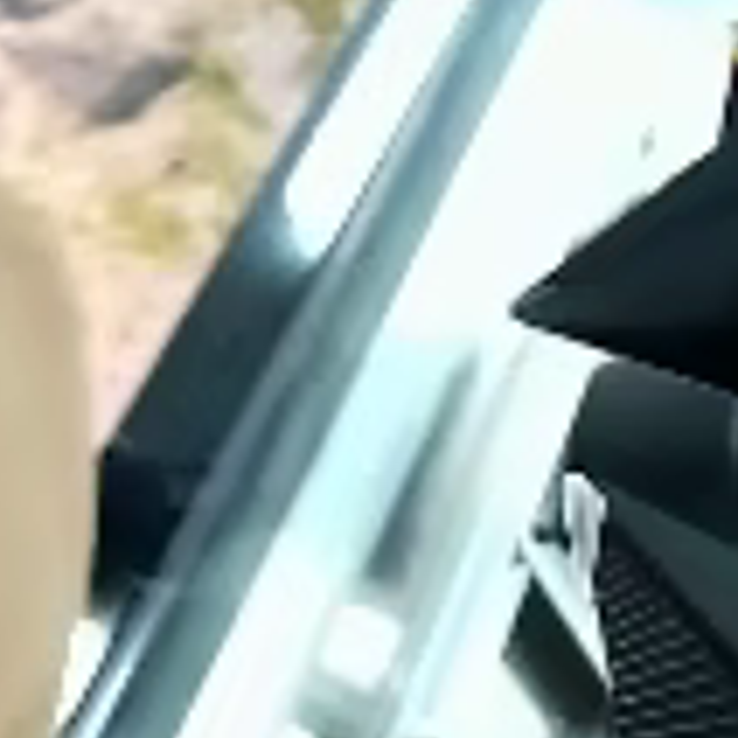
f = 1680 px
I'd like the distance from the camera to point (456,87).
688 mm or so.
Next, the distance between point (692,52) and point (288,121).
About 336 mm.
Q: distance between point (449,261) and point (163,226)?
Just about 151 mm.
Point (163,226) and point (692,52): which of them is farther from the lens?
Point (692,52) is the farther one.
